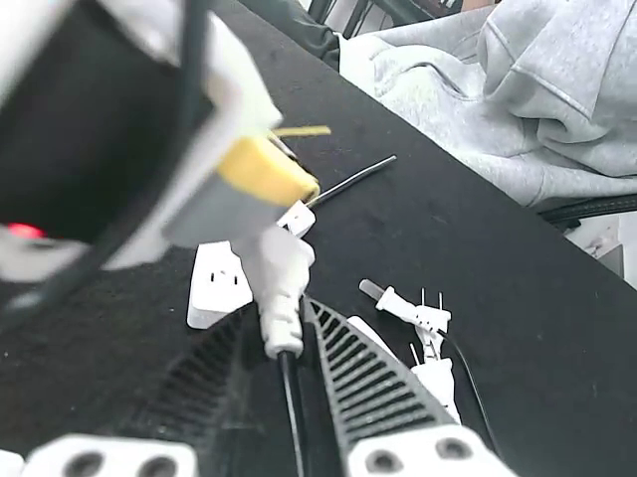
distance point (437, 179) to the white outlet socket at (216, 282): 23.0 centimeters.
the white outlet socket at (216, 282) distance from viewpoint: 21.3 centimeters.
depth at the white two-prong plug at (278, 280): 11.6 centimeters.
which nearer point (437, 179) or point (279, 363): Point (279, 363).
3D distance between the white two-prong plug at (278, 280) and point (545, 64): 48.7 centimeters.
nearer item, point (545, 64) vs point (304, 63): Point (304, 63).
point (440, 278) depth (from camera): 30.6 centimeters.
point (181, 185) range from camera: 8.0 centimeters.
